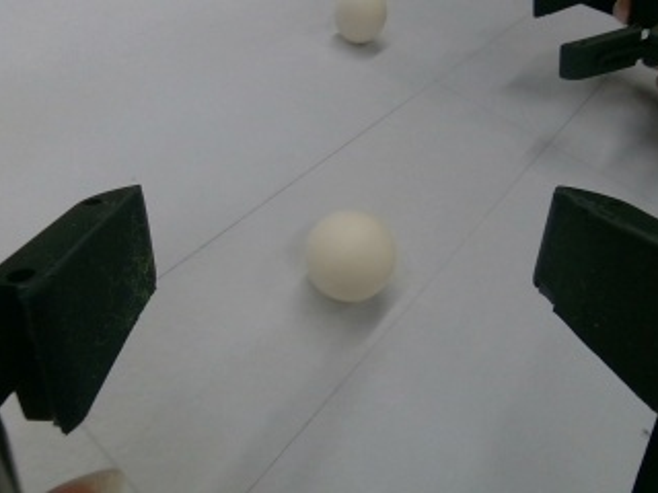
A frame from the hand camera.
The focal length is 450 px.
What's the distance from my viewpoint to the spot at (611, 329)?

It's 7.9cm away.

Depth reading at the spot at (399, 409)?

The spot at (399, 409) sits about 18.0cm away.

The spot at (33, 292) or the spot at (210, 471): which one is nearer the camera?

The spot at (33, 292) is closer to the camera.

So which is further, the spot at (72, 362) or the spot at (356, 342)?

Farther: the spot at (356, 342)

Where along the depth axis is the spot at (605, 432), counting from the camera?

That's 18.7cm.

